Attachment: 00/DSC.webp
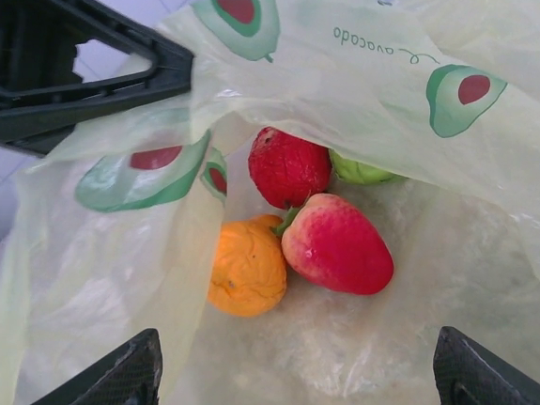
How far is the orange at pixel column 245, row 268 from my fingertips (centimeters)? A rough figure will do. Approx. 14 cm.
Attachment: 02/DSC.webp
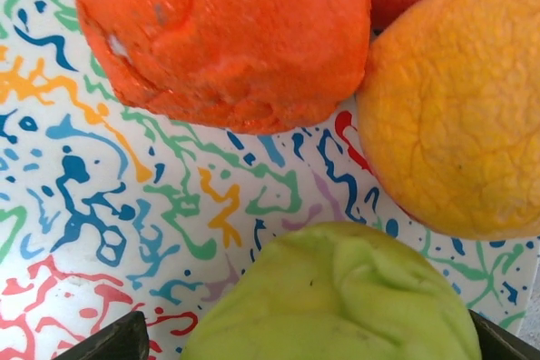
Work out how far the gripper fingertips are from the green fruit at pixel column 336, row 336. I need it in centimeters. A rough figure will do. Approx. 4 cm.
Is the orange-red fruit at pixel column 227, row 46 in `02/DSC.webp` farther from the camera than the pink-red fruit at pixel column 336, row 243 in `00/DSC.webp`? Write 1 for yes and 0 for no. 0
